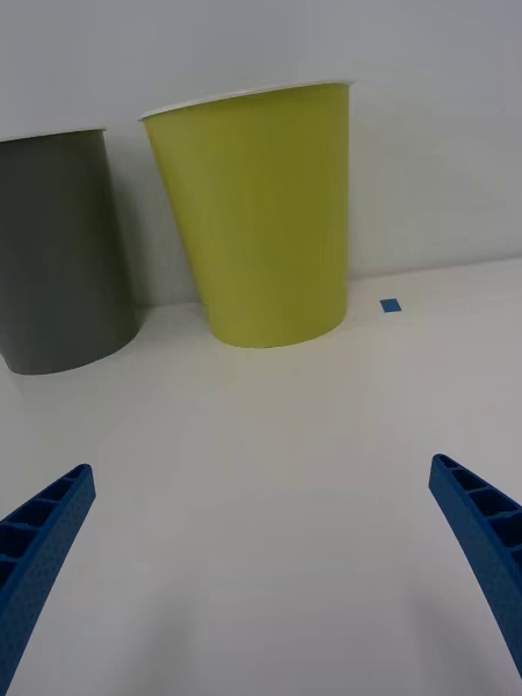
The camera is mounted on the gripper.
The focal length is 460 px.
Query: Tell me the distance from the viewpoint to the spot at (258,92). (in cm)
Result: 34.6 centimeters
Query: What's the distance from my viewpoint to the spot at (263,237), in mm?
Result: 411 millimeters
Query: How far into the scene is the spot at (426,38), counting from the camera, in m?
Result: 0.487 meters
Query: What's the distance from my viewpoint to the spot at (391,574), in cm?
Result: 22.3 centimeters
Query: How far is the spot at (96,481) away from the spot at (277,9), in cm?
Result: 50.3 centimeters
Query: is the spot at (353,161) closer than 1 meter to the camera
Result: yes
